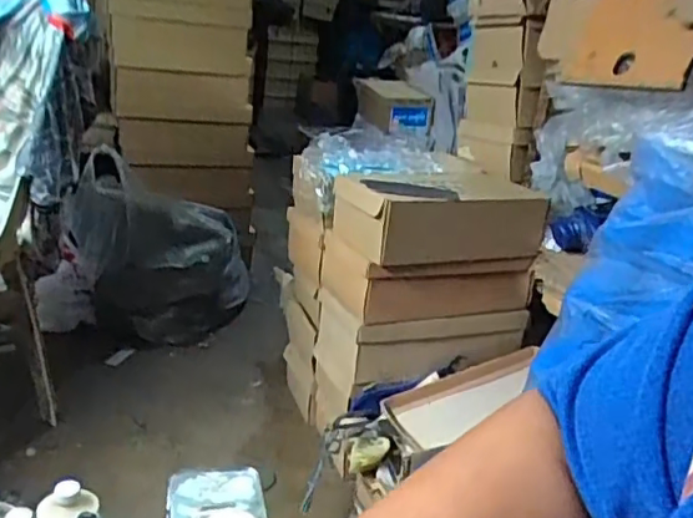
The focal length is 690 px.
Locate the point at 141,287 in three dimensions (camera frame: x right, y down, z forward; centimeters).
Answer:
(-47.1, 6.4, 159.6)

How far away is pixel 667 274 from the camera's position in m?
0.692

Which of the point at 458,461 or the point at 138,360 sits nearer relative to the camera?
the point at 458,461

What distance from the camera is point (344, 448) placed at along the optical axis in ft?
3.545

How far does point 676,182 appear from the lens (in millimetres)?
679

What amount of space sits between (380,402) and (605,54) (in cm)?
62.8

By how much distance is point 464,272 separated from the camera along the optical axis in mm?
1116

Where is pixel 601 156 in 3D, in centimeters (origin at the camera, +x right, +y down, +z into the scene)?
(36.9, -14.9, 100.4)

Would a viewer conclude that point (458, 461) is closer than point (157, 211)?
Yes

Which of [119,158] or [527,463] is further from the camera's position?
[119,158]

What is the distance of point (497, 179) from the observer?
1.250 metres

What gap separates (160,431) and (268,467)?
237mm

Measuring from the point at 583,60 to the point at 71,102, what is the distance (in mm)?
754

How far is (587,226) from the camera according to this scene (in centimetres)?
112.3

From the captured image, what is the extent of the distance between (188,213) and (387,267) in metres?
0.703

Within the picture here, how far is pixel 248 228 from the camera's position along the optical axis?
2.004 meters

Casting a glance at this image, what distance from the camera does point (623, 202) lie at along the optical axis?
0.761 meters

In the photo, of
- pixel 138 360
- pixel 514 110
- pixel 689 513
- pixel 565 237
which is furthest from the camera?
pixel 138 360

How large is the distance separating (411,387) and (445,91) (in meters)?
1.234

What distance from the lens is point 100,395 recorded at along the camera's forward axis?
4.340 feet

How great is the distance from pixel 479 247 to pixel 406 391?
10.27 inches

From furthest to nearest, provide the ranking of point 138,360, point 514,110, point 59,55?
point 138,360 → point 514,110 → point 59,55

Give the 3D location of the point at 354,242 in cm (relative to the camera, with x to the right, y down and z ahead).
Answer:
(1.3, -2.6, 107.3)
